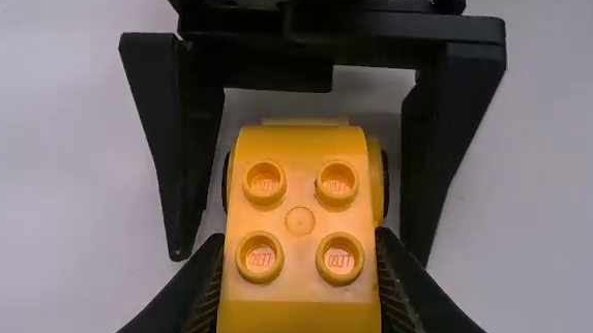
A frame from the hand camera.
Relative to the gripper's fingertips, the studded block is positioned 0.0 cm right, 1.3 cm up and 0.2 cm back.
